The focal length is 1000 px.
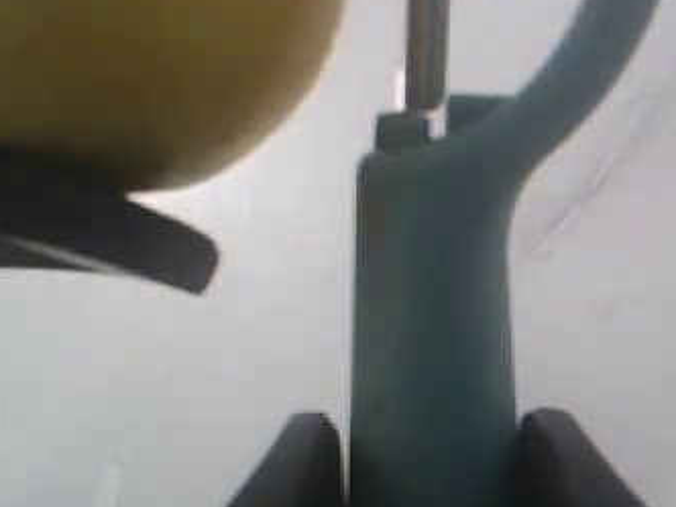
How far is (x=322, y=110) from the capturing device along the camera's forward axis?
1.441 ft

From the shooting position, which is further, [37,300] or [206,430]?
[37,300]

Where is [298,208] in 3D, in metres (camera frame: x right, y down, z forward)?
(-0.017, -0.019, 0.425)

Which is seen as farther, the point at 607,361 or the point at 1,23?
the point at 607,361

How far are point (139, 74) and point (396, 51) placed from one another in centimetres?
33.2

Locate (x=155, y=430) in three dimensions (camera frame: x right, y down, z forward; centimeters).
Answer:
(-7.4, 7.3, 42.3)

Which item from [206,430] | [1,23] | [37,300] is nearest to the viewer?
[1,23]

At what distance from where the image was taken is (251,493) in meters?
0.100

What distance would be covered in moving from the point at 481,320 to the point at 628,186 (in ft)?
0.820

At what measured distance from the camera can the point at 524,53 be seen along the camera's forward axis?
15.21 inches

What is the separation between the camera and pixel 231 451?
397mm

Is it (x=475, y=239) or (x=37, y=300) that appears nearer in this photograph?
(x=475, y=239)

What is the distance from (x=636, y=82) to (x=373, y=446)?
281 millimetres

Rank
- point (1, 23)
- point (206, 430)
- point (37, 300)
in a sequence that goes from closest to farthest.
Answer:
point (1, 23) → point (206, 430) → point (37, 300)

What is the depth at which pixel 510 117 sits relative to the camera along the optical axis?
0.110 m

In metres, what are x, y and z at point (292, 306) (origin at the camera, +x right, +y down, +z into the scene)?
(-0.018, 0.021, 0.406)

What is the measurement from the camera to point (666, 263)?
32.1 centimetres

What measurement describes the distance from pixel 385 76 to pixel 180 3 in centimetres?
32.8

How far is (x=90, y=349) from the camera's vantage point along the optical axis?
466 millimetres

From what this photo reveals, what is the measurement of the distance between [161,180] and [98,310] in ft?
1.205

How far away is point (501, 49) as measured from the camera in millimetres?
393

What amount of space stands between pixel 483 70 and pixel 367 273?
30.0 centimetres

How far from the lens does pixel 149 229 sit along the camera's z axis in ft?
0.394
